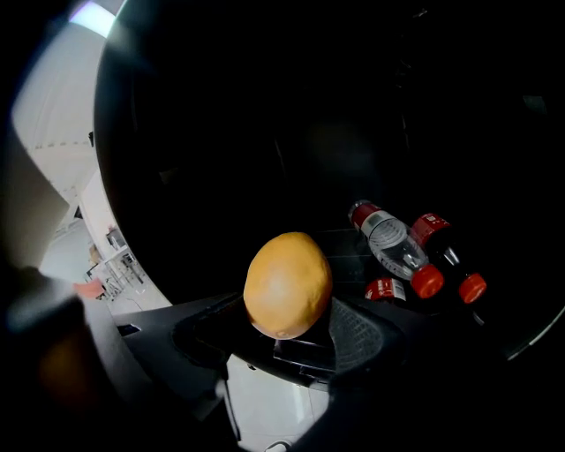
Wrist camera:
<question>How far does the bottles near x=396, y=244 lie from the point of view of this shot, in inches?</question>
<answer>Approximately 6.5in.</answer>
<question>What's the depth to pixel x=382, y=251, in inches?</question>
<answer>Approximately 7.0in.</answer>
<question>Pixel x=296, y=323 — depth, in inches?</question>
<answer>Approximately 2.9in.</answer>
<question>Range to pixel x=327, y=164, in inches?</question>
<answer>Approximately 10.9in.</answer>
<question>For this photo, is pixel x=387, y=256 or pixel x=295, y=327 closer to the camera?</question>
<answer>Pixel x=295, y=327.</answer>
